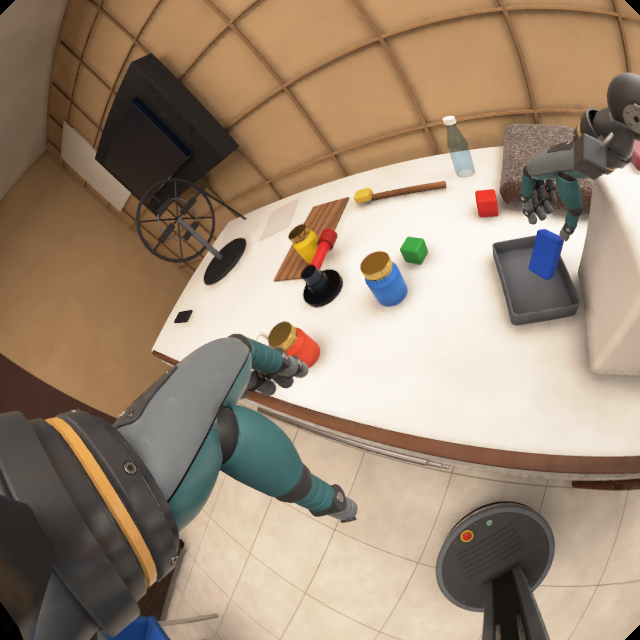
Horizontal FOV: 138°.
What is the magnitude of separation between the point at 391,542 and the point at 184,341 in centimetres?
126.5

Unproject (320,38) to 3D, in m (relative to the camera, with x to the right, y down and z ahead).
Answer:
(0.002, -0.906, 0.512)

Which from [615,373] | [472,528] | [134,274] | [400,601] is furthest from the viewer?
[134,274]

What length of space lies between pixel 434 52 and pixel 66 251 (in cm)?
288.7

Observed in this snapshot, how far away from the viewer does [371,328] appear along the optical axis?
0.527 meters

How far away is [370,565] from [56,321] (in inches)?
114.56

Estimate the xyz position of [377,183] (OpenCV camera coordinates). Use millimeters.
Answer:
(197, -468, 817)

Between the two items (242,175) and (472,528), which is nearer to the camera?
(472,528)

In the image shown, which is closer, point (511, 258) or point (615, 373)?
point (615, 373)

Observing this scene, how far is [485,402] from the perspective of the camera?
335 millimetres

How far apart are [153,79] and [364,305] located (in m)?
1.189

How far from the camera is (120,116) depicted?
2.455 feet

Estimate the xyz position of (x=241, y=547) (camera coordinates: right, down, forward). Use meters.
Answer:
(-0.492, 1.425, 1.189)

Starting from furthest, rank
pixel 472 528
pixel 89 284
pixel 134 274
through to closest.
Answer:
1. pixel 134 274
2. pixel 89 284
3. pixel 472 528

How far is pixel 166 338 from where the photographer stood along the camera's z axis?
110.2 cm

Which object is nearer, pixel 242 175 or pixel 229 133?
pixel 229 133

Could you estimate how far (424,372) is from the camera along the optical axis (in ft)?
1.374

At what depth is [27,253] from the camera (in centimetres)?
125.7

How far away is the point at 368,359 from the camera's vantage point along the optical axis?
49.3 centimetres

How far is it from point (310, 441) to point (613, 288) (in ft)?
4.866

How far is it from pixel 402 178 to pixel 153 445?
91.4 centimetres

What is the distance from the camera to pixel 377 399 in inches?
17.33

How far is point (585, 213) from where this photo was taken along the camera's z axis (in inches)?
12.95
